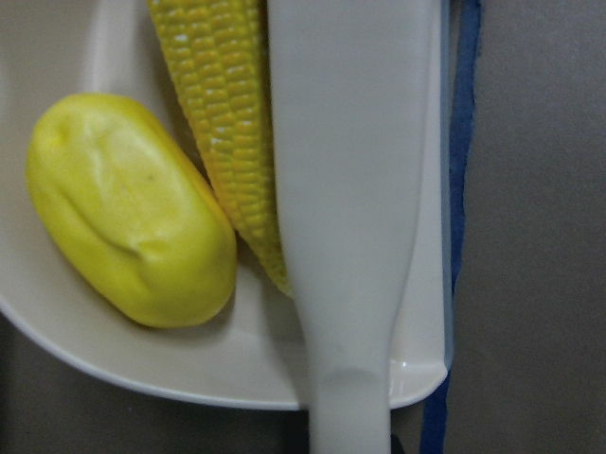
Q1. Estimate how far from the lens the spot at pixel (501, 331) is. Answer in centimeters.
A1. The depth is 17.9 centimeters.

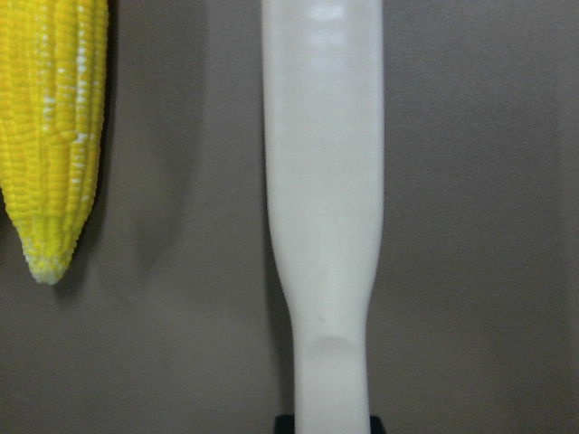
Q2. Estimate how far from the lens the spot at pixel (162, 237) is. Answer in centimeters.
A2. The depth is 22.5 centimeters.

